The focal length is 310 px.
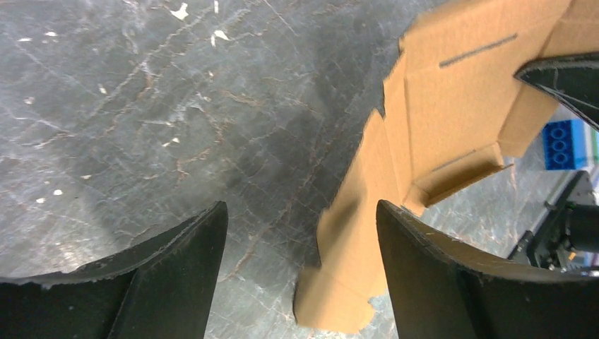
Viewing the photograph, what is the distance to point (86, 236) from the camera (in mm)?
153

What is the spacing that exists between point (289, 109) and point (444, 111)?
10.1cm

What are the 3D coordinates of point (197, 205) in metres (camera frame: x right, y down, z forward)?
(-0.063, 0.021, 0.180)

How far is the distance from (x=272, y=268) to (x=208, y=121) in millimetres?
103

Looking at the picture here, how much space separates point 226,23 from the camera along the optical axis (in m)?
0.19

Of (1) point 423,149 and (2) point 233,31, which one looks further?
(1) point 423,149

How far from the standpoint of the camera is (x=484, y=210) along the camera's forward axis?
330 millimetres

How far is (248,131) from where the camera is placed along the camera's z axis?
0.646 ft

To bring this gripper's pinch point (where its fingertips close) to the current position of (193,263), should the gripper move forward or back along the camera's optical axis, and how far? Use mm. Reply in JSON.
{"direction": "back", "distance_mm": 47}

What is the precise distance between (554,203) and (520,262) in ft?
0.39

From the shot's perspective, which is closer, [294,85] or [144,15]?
[144,15]

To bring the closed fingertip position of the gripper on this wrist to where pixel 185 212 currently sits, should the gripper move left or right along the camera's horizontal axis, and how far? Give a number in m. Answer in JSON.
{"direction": "left", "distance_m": 0.067}

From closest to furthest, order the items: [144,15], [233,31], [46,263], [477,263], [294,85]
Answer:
[477,263]
[46,263]
[144,15]
[233,31]
[294,85]

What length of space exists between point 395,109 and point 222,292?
0.15 m

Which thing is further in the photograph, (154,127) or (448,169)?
(448,169)

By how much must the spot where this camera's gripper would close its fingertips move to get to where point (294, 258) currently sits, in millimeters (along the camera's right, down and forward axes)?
(-5, 42, 62)

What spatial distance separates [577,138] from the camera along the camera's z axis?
1.257 feet

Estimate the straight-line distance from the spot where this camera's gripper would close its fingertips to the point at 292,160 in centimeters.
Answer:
6.8

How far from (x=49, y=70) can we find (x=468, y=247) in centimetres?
19.6

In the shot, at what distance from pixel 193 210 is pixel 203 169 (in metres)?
0.03

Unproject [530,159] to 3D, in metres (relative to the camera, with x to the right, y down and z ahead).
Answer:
(0.288, -0.013, 0.384)

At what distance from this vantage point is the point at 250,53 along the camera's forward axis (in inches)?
7.84

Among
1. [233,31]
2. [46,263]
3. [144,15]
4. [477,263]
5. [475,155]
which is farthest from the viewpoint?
[475,155]

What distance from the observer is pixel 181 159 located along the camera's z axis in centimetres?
17.6

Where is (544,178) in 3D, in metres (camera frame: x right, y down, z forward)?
(0.319, 0.011, 0.402)

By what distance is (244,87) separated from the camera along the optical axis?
0.644 feet

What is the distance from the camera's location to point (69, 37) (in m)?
0.15
